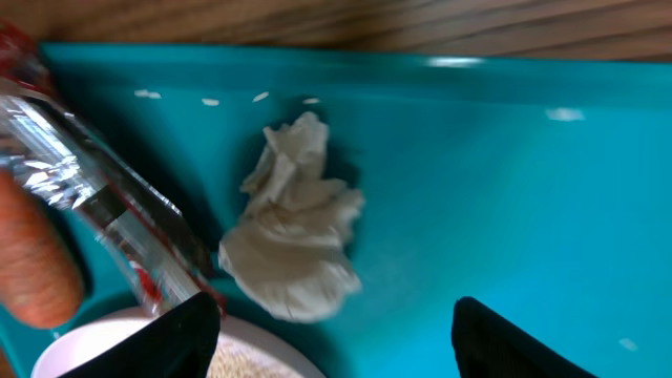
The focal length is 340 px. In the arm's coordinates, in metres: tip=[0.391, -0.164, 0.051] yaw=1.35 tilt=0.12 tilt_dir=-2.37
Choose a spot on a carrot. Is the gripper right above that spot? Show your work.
Carrot: pixel (40, 278)
Spot straight below the gripper: (340, 269)
Error right in the picture ≈ -0.132 m
Error up in the picture ≈ -0.024 m
Picture right, in the arm's axes = (cos(yaw), sin(yaw)) = (cos(1.35), sin(1.35)) = (0.219, 0.976)
Picture up, in the arm's axes = (-sin(yaw), cos(yaw)) = (-0.976, 0.219)
Move = error right * picture right + error up * picture up = -0.132 * (0.219, 0.976) + (-0.024) * (-0.976, 0.219) = (-0.005, -0.134) m
Goal = tip + move = (0.391, -0.164) + (-0.005, -0.134) = (0.386, -0.298) m
Distance to move = sqrt((-0.005)^2 + (-0.134)^2) = 0.134 m
Lined up (within 0.02 m)? 0.134 >= 0.02, so no
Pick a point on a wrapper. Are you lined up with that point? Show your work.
Wrapper: pixel (66, 167)
Spot straight below the gripper: (340, 269)
Error right in the picture ≈ -0.077 m
Error up in the picture ≈ 0.037 m
Picture right, in the arm's axes = (cos(yaw), sin(yaw)) = (cos(1.35), sin(1.35)) = (0.219, 0.976)
Picture up, in the arm's axes = (-sin(yaw), cos(yaw)) = (-0.976, 0.219)
Move = error right * picture right + error up * picture up = -0.077 * (0.219, 0.976) + 0.037 * (-0.976, 0.219) = (-0.053, -0.067) m
Goal = tip + move = (0.391, -0.164) + (-0.053, -0.067) = (0.338, -0.231) m
Distance to move = sqrt((-0.053)^2 + (-0.067)^2) = 0.085 m
Lined up (within 0.02 m)? 0.085 >= 0.02, so no
